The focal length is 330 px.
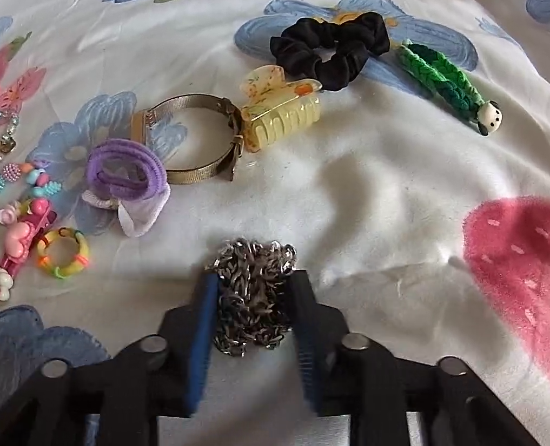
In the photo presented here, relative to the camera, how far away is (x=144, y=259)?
129mm

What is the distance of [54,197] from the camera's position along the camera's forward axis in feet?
0.503

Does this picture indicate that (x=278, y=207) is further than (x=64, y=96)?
No

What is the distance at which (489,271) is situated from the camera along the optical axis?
115 mm

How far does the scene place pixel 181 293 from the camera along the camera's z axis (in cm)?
12.2

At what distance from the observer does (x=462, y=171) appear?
0.479 feet

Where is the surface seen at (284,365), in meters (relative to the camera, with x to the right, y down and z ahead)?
(0.004, 0.048, 0.104)

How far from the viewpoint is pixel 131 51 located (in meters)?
0.214

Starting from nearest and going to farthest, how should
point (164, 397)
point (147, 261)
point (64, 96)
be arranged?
point (164, 397)
point (147, 261)
point (64, 96)

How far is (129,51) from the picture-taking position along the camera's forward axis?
0.214 meters

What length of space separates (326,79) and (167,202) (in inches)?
4.14

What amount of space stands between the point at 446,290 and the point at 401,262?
22 mm

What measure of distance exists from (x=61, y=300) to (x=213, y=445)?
0.085 m

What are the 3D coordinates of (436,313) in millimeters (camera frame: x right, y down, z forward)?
(56, 32, 103)

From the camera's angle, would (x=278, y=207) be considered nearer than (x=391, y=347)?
No

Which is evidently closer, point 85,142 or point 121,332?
point 121,332

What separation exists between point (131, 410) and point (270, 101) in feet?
0.444

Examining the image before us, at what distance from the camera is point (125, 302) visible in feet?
0.389

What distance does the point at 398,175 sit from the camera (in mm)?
147

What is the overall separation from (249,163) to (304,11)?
6.50 inches

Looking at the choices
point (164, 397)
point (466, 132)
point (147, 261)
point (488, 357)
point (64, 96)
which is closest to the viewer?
point (164, 397)

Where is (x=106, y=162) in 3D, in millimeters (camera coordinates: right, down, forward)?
(-81, -28, 144)

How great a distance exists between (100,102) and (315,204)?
15.8cm
